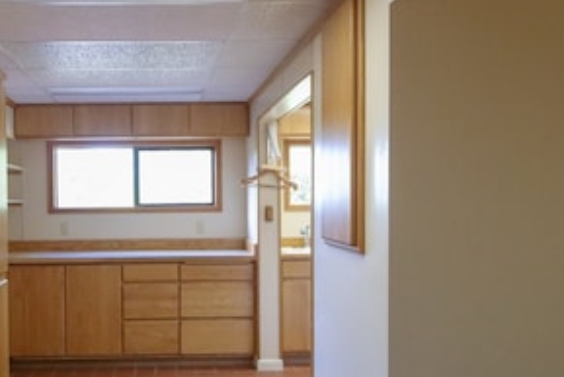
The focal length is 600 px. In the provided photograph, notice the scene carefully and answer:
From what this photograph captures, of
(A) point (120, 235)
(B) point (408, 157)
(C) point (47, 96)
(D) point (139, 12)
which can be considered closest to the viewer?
(B) point (408, 157)

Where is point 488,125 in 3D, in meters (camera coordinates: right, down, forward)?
(0.64, -0.19, 2.06)

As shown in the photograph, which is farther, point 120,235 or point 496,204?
point 120,235

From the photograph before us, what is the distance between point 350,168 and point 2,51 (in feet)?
6.51

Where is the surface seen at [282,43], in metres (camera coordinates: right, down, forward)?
(-0.02, -0.74, 3.19)

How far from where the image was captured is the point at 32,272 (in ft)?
15.0

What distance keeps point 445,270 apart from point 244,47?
5.66 ft

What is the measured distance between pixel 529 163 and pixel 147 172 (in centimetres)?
387

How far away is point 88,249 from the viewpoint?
207 inches

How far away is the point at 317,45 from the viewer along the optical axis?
2.89 metres

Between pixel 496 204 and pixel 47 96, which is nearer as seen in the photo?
pixel 496 204

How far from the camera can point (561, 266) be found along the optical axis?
2095 mm

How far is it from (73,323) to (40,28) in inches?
107

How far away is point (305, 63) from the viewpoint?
3172mm

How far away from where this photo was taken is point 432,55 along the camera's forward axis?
6.65 ft

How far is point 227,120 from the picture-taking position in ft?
16.9

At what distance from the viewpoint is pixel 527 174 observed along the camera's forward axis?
2.08 meters

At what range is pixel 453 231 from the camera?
2.03m

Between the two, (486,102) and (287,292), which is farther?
(287,292)

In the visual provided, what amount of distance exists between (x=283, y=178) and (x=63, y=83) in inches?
70.8

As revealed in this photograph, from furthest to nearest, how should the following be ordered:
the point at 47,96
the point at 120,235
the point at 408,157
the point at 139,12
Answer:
1. the point at 120,235
2. the point at 47,96
3. the point at 139,12
4. the point at 408,157

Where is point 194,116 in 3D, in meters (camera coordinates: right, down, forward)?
(-0.77, -0.61, 5.13)

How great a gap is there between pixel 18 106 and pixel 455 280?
13.5 feet
